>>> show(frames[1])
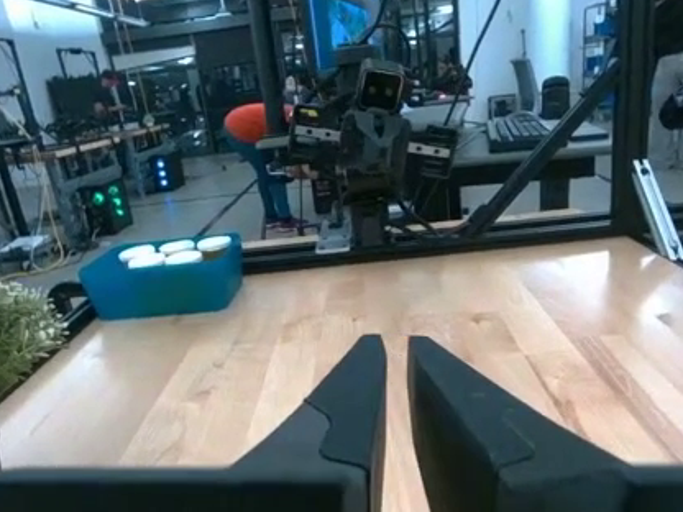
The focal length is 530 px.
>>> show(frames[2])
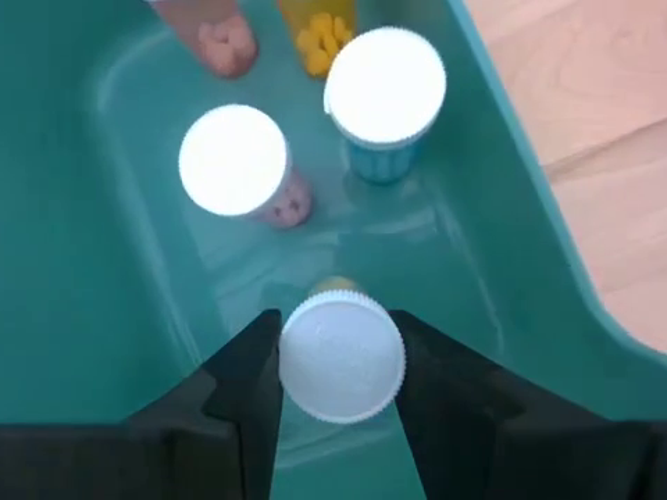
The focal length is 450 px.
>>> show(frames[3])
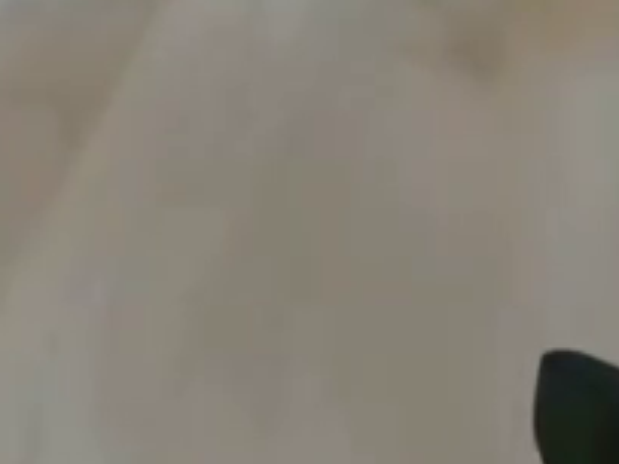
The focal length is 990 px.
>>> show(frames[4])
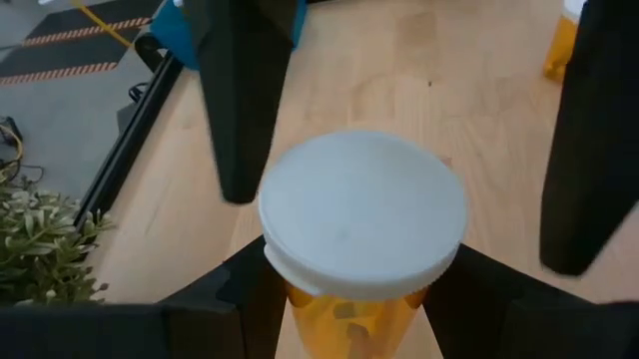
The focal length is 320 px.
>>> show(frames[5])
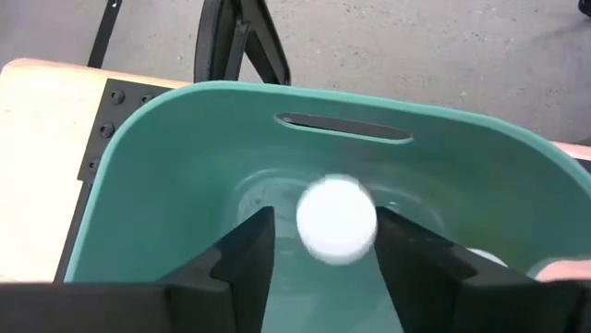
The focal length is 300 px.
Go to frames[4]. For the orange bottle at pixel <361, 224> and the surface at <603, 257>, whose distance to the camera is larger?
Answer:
That's the surface at <603, 257>.
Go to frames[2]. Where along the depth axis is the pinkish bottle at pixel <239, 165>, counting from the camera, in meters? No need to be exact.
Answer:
It's 0.1 meters away.
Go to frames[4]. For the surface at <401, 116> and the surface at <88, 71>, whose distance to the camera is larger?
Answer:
The farther one is the surface at <88, 71>.
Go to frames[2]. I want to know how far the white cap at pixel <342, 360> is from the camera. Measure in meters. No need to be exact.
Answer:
It's roughly 0.1 meters from the lens.
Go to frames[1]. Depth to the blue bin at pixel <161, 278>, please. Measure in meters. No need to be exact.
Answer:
Its depth is about 0.6 meters.
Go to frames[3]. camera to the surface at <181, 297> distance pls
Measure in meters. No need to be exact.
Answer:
Estimated at 0.2 meters.
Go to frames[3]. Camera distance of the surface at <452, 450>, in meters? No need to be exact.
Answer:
0.2 meters from the camera.
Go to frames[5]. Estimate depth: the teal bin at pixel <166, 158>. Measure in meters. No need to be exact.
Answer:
Around 0.1 meters.
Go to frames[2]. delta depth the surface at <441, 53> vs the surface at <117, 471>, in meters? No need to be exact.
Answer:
Estimated 0.1 meters.
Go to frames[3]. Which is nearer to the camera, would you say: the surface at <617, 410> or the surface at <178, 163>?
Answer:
The closer one is the surface at <617, 410>.
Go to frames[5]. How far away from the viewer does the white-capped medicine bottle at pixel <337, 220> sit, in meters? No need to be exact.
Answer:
0.1 meters, roughly.
